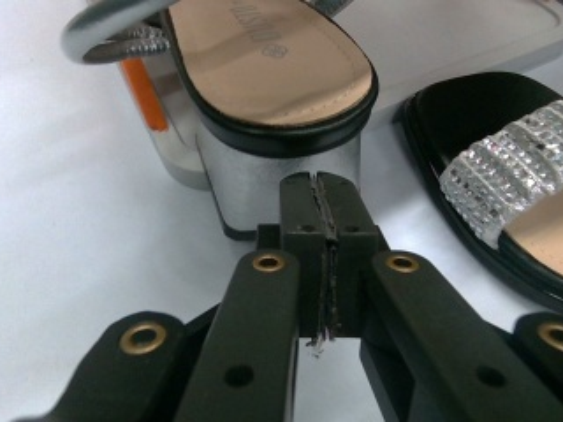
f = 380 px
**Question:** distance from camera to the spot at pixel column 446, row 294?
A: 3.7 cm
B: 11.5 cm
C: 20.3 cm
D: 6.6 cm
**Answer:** D

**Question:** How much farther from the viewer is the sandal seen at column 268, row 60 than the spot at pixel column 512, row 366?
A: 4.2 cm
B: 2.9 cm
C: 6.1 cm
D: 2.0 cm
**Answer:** C

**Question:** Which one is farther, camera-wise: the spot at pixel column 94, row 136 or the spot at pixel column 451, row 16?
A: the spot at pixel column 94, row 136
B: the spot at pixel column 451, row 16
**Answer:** B

